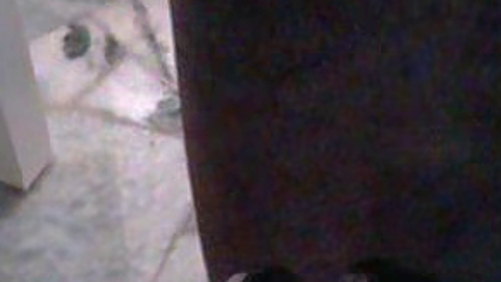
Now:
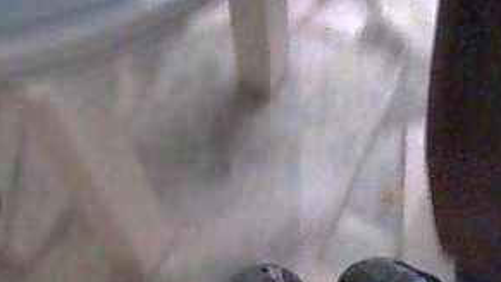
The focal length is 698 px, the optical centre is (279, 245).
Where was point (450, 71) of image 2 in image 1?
[217, 95]
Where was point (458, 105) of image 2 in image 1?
[244, 169]
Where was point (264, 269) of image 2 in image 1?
moved
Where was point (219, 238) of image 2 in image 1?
out of view
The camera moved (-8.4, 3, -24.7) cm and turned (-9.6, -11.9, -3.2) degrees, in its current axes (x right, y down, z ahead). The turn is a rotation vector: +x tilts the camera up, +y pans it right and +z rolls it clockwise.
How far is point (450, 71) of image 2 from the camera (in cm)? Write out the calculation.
Same point in image 1: (217, 95)
Lens distortion: small
Without the rotation = (217, 95) rotated by (9.6, 11.9, 3.2) degrees = (376, -34)
Disparity in y = -34 - 71 = -105 px
Pixels from centre = -34 - 245 = -279 px
Depth = (focal length * move down - pixels from centre * move ahead) / disparity = (698 * 3 - (-279) * (-24.7)) / (-105) = (2094 - 6891.3) / (-105) = -4797.3 / (-105) = 45.7 cm
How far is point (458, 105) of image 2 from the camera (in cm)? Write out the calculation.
Same point in image 1: (244, 169)
Lens distortion: small
Without the rotation = (244, 169) rotated by (9.6, 11.9, 3.2) degrees = (399, 47)
Disparity in x = 399 - 458 = -59 px
Pixels from centre = 399 - 279 = 120 px
Depth = (focal length * move right - pixels from centre * move ahead) / disparity = (698 * (-8.4) - 120 * (-24.7)) / (-59) = (-5863.2 - (-2964)) / (-59) = -2899.2 / (-59) = 49.1 cm
